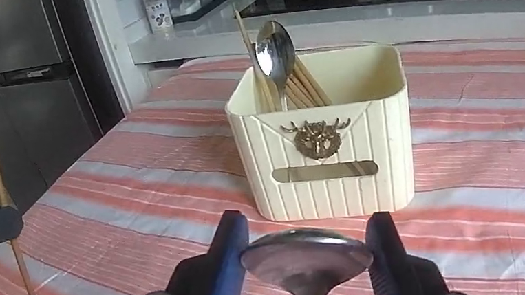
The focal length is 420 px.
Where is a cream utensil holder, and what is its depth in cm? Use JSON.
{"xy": [340, 160], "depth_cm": 36.7}
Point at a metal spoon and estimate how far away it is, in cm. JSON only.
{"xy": [303, 263], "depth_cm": 11.2}
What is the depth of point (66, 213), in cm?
47.8
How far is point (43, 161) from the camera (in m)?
1.214
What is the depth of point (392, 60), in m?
0.420
